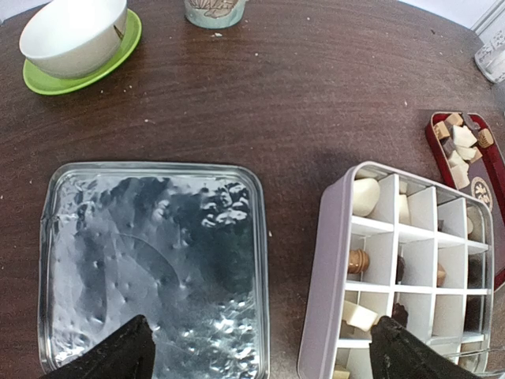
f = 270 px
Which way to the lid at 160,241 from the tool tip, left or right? The lateral correction needed for the lid at 160,241 is to the left.
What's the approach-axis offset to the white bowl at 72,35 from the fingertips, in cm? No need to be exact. The approach-axis offset between the TCP and the white bowl at 72,35 is 13 cm.
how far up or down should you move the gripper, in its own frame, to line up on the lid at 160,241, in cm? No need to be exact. The TCP, moving up or down in the tool frame to center on the lid at 160,241, needs to go 3 cm down.
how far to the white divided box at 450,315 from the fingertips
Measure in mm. The white divided box at 450,315 lies roughly 202 mm from the fingertips.
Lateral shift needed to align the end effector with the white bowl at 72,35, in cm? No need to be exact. With respect to the gripper tips, the lateral displacement of the white bowl at 72,35 is 16 cm left.
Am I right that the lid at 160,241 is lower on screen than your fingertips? No.
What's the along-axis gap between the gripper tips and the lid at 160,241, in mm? The lid at 160,241 lies ahead of the gripper tips, along the gripper axis, by 102 mm.
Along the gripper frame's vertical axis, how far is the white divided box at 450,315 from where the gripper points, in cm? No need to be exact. The gripper's vertical error to the white divided box at 450,315, expressed in its own frame, is 9 cm down.
